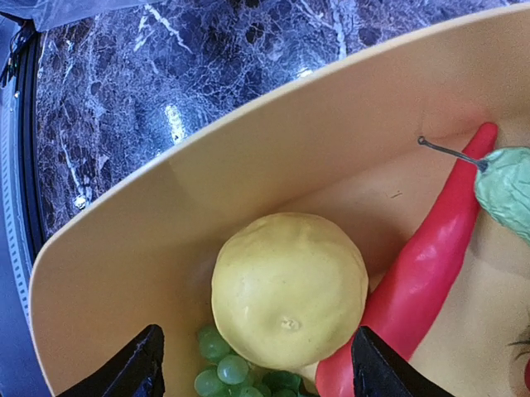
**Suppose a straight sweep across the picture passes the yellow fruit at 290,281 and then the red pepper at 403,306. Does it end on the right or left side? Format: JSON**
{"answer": "right"}

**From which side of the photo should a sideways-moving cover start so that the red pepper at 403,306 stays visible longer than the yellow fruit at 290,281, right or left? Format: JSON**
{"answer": "left"}

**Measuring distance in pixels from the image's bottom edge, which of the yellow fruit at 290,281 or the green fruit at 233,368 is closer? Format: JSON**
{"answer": "the green fruit"}

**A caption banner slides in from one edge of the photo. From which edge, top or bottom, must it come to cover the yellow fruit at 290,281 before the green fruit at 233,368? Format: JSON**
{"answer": "top"}

